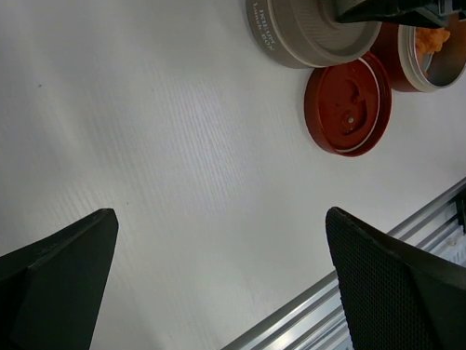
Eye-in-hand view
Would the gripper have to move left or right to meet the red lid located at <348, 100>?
right

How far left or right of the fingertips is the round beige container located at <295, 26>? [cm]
6.3 cm to the right

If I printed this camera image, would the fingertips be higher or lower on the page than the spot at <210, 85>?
lower

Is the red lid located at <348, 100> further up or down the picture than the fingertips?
up

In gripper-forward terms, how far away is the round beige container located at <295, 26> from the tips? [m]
0.203 m

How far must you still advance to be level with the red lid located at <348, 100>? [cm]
24.2 cm

